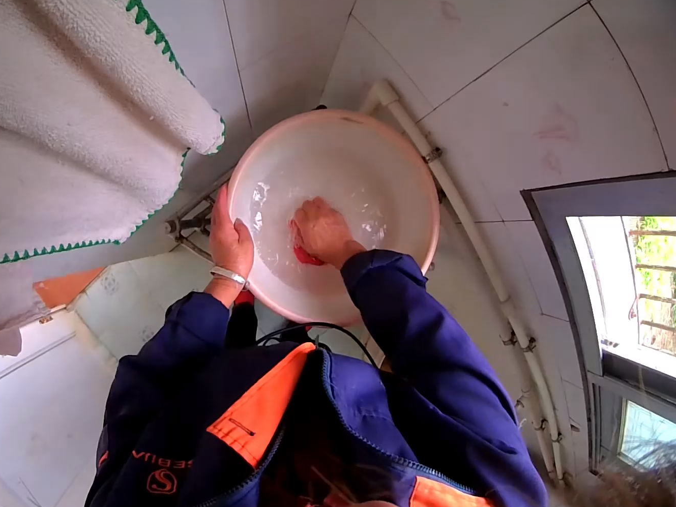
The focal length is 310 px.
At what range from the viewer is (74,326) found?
105.0 cm

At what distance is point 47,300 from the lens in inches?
41.03

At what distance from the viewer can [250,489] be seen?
0.15 meters

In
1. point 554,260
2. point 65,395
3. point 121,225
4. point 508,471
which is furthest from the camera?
point 65,395

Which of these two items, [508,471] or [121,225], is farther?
[121,225]

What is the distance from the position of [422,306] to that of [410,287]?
0.04 m

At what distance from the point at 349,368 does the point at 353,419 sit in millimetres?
56

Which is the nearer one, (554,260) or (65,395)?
(554,260)

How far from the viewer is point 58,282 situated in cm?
103.3

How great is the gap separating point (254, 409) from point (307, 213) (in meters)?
0.37

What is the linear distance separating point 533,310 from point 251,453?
0.54 m

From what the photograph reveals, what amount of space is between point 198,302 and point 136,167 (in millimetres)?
223

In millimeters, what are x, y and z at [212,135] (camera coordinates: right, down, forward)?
(-119, -115, 271)

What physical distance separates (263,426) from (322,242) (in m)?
0.36

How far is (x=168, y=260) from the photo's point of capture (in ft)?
3.76

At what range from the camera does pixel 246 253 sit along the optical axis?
1.382 ft

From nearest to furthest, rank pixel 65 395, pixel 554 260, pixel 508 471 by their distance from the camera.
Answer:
pixel 508 471 < pixel 554 260 < pixel 65 395

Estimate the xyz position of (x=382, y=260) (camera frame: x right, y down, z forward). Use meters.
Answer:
(0.064, 0.010, 0.451)

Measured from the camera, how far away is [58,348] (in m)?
0.91

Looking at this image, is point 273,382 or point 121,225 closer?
point 273,382

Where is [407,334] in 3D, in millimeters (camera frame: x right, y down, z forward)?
(86, 97, 365)

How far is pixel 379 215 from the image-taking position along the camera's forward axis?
582mm

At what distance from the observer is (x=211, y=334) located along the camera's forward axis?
372 mm
